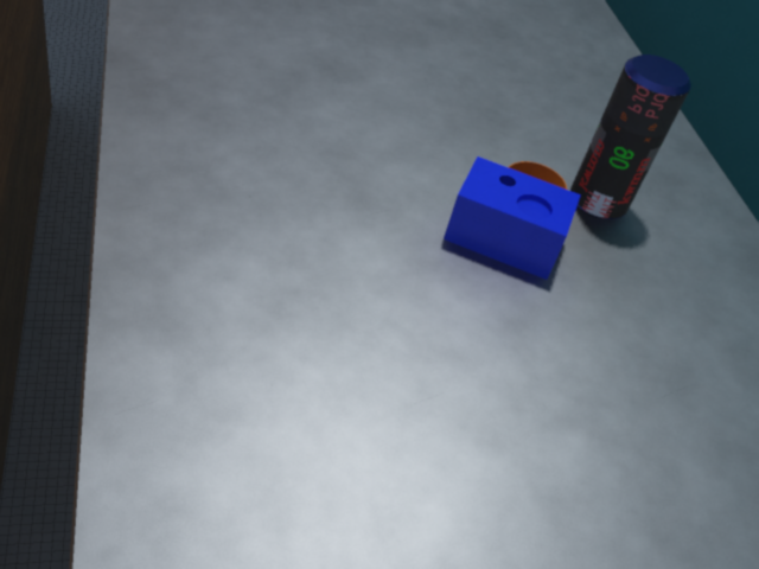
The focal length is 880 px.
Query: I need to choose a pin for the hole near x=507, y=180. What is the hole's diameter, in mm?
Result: 14 millimetres
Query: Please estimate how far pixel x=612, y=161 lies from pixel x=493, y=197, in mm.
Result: 115 millimetres
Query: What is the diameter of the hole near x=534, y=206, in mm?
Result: 28 millimetres
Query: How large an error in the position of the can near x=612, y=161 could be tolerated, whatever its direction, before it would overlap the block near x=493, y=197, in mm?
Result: 43 millimetres
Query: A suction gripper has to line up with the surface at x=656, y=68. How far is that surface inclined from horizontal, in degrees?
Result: 0°
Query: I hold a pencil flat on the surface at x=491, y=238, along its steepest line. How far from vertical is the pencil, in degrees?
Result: 0°
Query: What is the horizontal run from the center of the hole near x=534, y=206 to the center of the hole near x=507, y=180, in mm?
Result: 33 millimetres
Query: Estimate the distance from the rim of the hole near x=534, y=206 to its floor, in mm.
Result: 5 millimetres
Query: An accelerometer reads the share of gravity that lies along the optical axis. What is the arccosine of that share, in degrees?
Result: 46°
